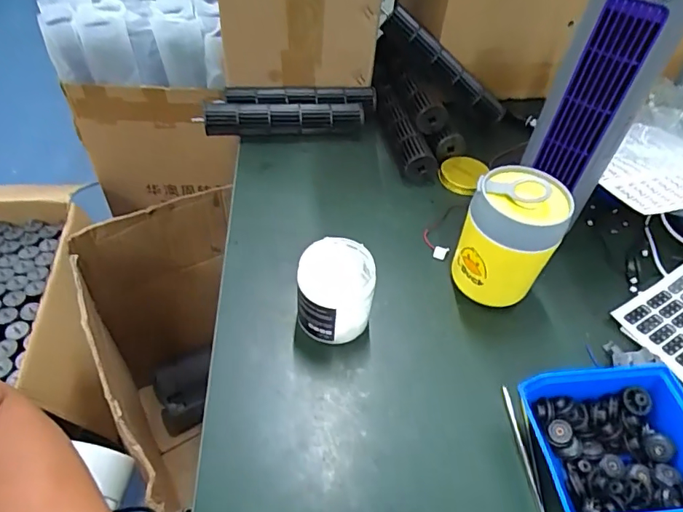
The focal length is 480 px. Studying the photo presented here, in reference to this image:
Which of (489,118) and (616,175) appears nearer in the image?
(616,175)

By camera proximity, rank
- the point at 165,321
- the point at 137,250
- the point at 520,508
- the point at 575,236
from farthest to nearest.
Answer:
the point at 165,321 > the point at 137,250 > the point at 575,236 > the point at 520,508

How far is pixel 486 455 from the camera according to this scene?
426 mm

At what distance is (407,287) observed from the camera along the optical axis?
55.6cm

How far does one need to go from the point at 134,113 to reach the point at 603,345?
1.187 m

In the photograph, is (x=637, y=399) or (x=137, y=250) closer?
(x=637, y=399)

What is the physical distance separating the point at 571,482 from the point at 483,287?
19.6 cm

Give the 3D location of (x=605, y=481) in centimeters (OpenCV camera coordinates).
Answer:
(21.4, 18.4, 39.3)

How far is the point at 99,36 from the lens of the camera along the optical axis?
1186 millimetres

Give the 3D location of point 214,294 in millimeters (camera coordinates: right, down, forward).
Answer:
(-299, 92, 1139)

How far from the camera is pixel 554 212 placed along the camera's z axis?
450 mm

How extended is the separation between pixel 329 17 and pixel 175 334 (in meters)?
0.808

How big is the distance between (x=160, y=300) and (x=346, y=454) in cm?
82.7

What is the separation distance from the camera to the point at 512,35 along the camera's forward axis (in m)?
0.830

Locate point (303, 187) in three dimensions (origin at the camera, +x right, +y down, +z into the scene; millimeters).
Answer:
(-53, -95, 666)

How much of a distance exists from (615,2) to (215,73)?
36.98 inches

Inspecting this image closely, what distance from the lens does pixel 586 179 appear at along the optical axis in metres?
0.542

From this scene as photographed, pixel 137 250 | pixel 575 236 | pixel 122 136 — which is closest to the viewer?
pixel 575 236

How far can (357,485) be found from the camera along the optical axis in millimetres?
406

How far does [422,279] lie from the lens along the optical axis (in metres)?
0.565

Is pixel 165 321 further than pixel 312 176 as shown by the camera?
Yes

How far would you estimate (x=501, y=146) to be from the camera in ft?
2.505

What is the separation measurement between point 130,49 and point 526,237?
114.7 centimetres
